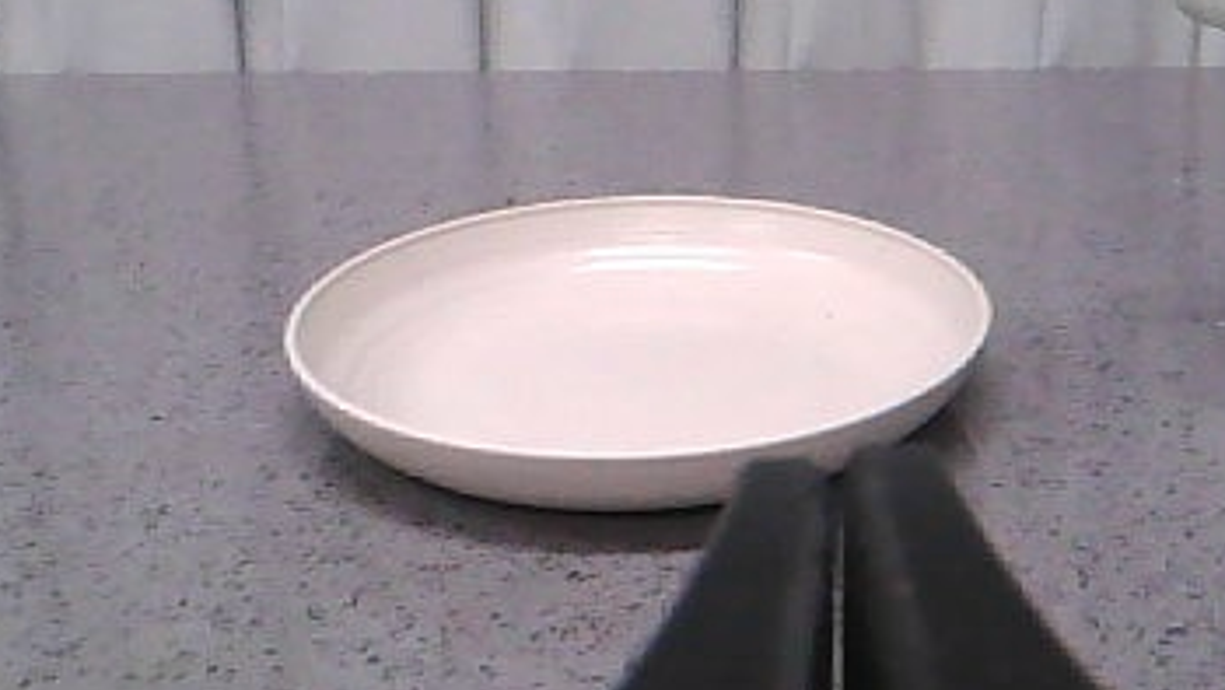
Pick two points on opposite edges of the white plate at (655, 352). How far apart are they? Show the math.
Actual span ≈ 18.5 cm
Edges: (288, 352), (978, 352)
Apparent span = 978 − 288 = 690 px
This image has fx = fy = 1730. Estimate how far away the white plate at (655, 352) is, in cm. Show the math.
Depth = focal length × actual span ÷ apparent span = 1730 × 18.5 ÷ 690 = 46.4 cm
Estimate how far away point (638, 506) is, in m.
0.411
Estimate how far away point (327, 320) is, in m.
0.489
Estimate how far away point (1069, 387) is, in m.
0.503
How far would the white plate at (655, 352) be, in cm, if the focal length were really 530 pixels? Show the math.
Depth = focal length × actual span ÷ apparent span = 530 × 18.5 ÷ 690 = 14.2 cm
